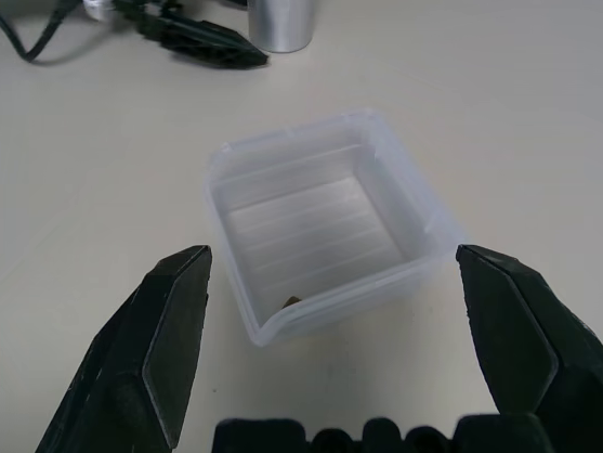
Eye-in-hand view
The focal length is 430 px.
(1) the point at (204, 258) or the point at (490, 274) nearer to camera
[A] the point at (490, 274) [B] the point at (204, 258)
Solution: [A]
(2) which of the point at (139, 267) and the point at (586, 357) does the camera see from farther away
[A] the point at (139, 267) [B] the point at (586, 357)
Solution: [A]
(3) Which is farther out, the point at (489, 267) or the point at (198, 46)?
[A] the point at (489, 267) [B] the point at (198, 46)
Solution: [B]
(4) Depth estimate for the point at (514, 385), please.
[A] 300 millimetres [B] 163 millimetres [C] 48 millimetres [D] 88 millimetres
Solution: [D]
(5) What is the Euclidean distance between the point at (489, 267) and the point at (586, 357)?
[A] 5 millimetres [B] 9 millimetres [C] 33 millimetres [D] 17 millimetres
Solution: [C]
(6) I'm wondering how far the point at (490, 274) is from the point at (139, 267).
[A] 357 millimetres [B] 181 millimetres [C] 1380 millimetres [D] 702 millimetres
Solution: [B]
